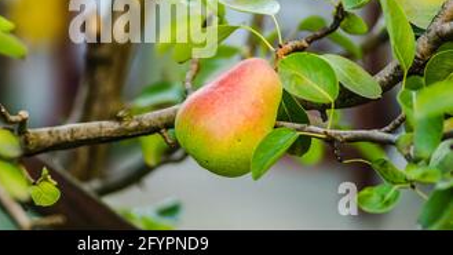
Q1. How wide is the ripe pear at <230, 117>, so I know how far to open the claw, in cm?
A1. Just about 5.7 cm.

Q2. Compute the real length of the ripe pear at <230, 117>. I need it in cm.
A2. 8.5 cm.

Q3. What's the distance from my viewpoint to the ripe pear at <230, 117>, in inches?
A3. 38.3 in or so.

